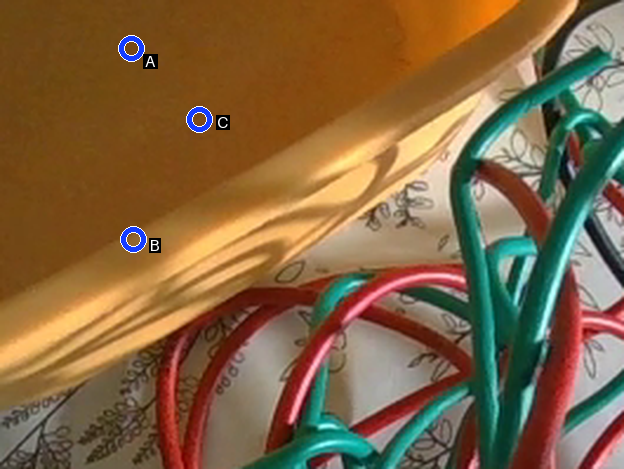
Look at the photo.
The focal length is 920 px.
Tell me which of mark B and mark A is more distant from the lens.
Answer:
mark A
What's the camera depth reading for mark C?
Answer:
7.4 inches
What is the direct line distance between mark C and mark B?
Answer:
3.2 inches
